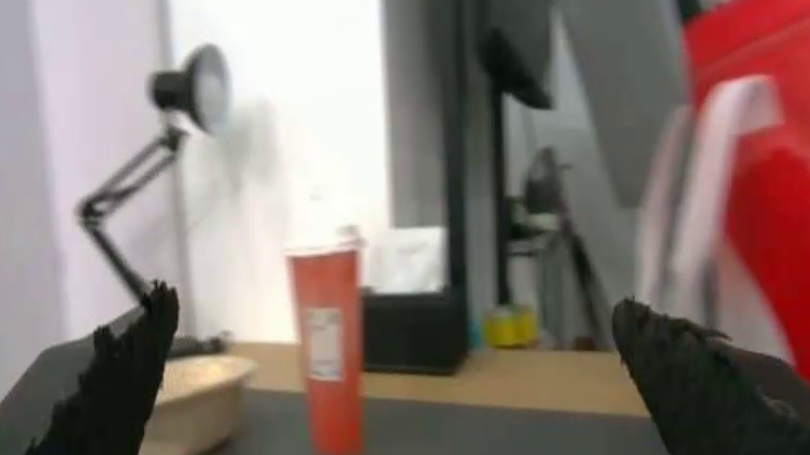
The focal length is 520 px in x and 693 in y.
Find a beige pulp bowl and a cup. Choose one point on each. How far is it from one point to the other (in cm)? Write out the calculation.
Beige pulp bowl: pixel (198, 408), depth ≈ 57.4 cm
Cup: pixel (324, 268), depth ≈ 54.0 cm
Gap across the image ≈ 18.1 cm
Depth gap = 57.4 - 54.0 = 3.4 cm
Total distance = √(gap across the image² + depth gap²) = √(18.1² + 3.4²) = 18.4 cm
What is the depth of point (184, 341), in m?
1.073
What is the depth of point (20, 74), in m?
1.275
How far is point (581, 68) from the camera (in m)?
1.898
